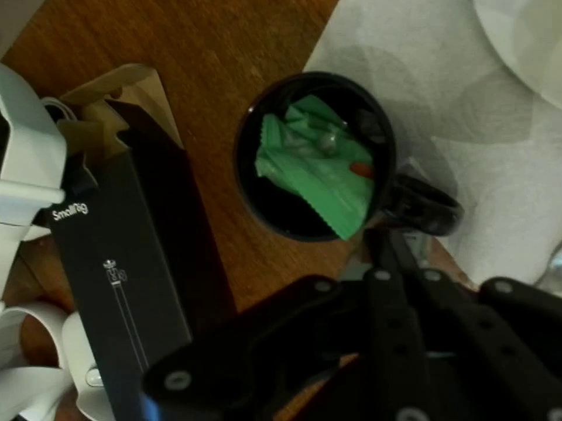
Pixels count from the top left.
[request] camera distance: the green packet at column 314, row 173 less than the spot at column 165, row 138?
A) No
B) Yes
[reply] B) Yes
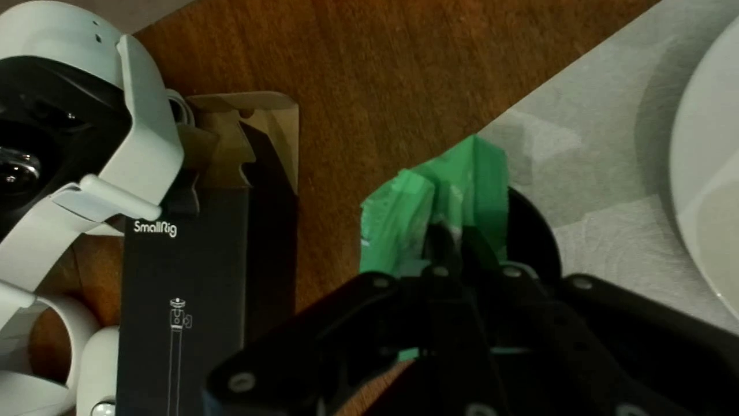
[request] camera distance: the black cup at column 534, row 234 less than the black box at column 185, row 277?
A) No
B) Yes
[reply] B) Yes
